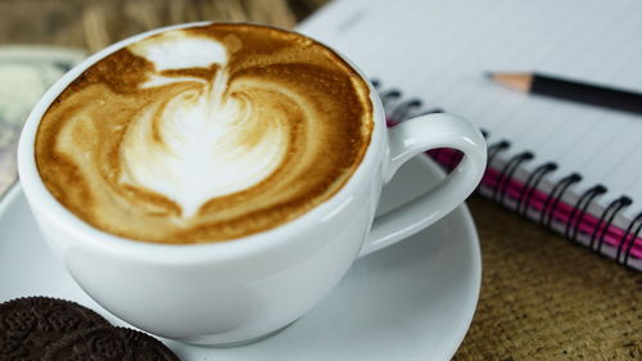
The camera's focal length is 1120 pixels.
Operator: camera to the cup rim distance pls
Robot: Roughly 27 cm.
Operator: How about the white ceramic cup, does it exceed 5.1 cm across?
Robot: Yes.
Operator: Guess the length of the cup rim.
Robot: Roughly 9 cm.
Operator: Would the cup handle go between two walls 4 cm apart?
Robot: Yes.
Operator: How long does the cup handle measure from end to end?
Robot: Roughly 5 cm.
